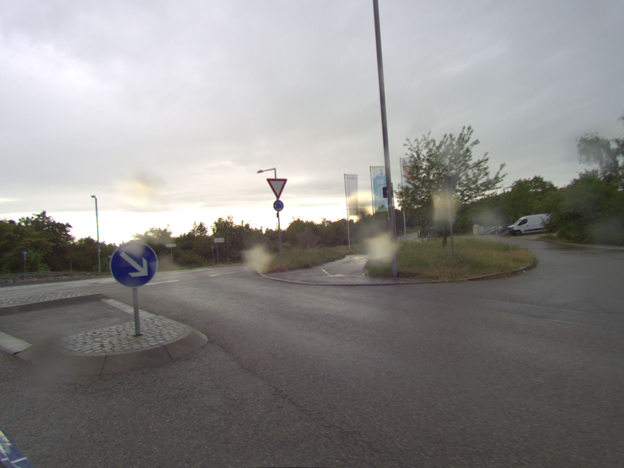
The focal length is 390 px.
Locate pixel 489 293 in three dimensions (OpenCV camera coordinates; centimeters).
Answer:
(364, 120, 818)

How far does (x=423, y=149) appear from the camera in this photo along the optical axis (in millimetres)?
23299

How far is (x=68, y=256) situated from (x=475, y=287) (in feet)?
173

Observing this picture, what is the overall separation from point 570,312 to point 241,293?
6.59m

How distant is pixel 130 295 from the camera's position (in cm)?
960

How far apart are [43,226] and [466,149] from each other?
165ft

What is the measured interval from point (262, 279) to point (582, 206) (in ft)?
101

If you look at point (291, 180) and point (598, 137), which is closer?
point (291, 180)

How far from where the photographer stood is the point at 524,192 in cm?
5474

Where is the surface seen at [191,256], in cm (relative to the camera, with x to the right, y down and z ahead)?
(-1704, 310, 5435)

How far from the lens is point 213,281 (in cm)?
1200

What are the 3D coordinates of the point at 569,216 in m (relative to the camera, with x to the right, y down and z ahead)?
(21.60, -1.46, 33.64)

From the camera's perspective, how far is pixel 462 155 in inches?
907

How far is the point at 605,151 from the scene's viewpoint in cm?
3851

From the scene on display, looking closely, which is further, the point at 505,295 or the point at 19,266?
the point at 19,266

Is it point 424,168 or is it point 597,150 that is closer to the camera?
point 424,168

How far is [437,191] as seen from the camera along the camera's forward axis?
23365 mm

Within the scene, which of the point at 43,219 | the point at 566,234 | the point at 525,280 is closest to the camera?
the point at 525,280

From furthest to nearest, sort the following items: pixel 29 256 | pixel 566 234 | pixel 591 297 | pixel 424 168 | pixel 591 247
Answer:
pixel 29 256
pixel 566 234
pixel 591 247
pixel 424 168
pixel 591 297

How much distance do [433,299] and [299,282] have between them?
4097 millimetres

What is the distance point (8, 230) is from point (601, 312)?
54.5m

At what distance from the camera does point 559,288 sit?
29.0 feet

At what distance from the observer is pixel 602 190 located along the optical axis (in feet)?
106
